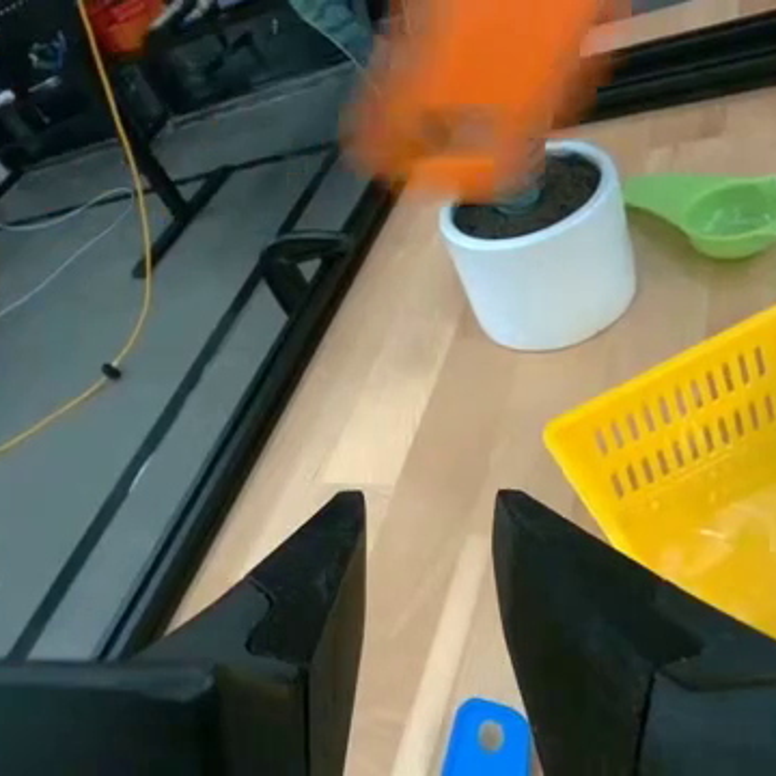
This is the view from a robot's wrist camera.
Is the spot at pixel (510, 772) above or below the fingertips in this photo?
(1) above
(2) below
2

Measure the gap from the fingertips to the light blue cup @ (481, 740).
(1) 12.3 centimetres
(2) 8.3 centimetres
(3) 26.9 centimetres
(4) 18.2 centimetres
4

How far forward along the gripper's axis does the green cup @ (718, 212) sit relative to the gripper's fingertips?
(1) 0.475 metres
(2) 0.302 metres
2

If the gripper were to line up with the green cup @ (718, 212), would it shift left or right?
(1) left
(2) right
2

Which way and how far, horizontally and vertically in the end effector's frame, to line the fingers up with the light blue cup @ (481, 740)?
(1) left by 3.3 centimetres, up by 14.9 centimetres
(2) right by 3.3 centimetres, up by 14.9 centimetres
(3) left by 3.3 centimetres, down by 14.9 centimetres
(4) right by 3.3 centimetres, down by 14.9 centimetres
4

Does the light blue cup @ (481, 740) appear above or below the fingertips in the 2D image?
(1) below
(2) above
1

